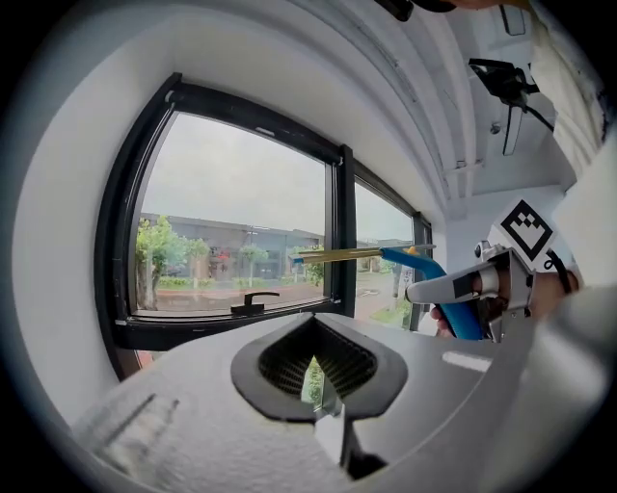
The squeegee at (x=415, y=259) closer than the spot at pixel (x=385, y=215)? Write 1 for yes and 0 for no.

1

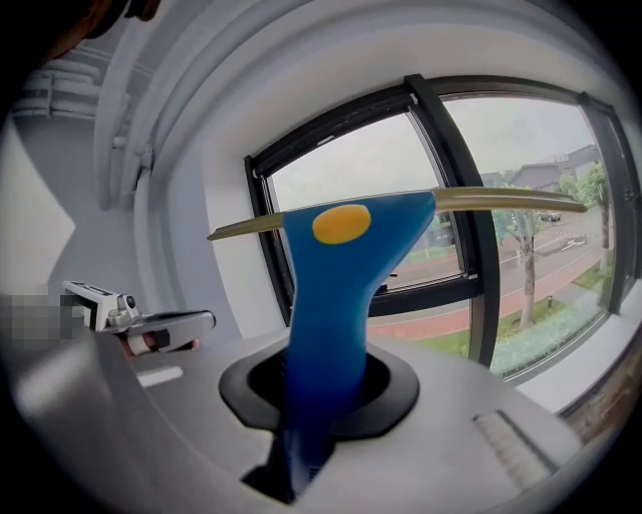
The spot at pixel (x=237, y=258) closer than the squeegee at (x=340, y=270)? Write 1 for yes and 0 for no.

0

